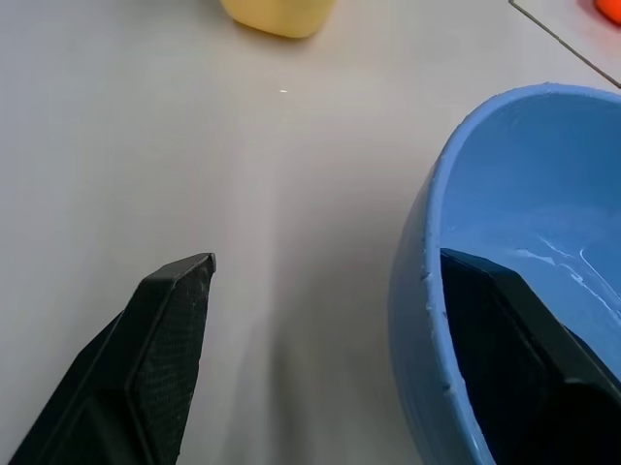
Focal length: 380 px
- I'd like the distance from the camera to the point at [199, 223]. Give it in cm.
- Its depth is about 13.4 centimetres.
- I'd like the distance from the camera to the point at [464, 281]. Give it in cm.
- Its depth is about 7.7 centimetres.
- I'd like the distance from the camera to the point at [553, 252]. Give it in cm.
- Its depth is about 14.0 centimetres.
